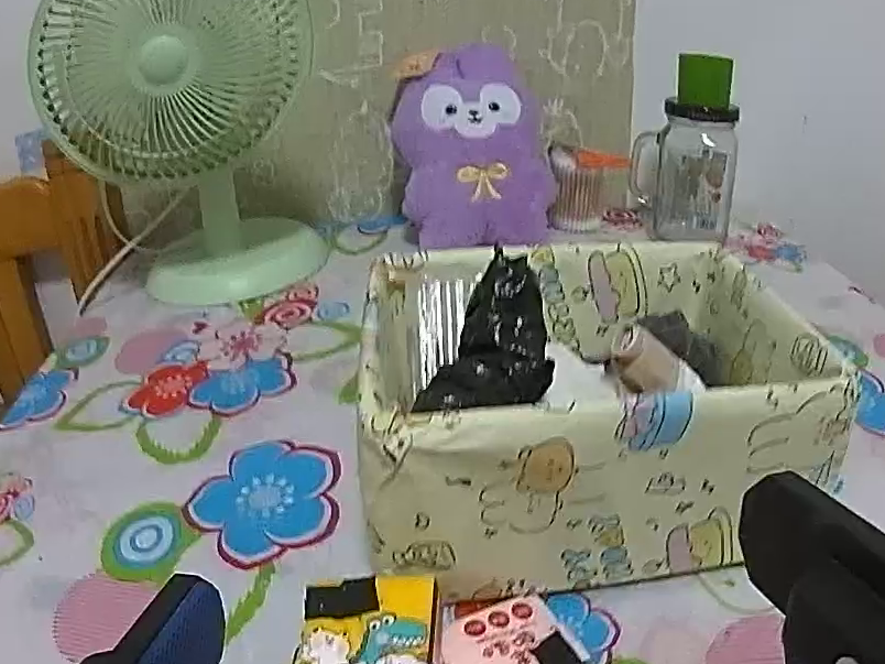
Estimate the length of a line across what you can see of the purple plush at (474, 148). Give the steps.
True span ≈ 12.4 cm
Edges: (405, 159), (539, 138)
Span in the image = √((539 - 405)² + (159 - 138)²) = 136 px
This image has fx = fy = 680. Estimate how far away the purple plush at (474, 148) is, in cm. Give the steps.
Distance = focal length × true span / span in the image = 680 × 12.4 / 136 = 62.0 cm
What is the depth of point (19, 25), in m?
0.502
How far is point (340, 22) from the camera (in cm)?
59.0
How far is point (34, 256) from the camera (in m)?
0.634
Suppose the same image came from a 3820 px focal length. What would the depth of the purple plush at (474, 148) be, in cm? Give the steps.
Distance = focal length × true span / span in the image = 3820 × 12.4 / 136 = 348.3 cm
